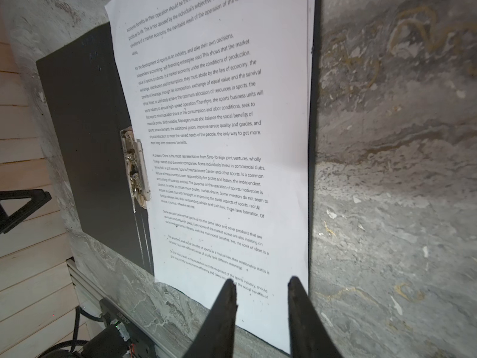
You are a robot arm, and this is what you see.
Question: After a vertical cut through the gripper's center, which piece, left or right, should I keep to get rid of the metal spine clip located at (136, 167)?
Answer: right

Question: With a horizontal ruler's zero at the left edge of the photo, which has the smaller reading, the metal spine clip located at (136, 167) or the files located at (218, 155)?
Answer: the metal spine clip

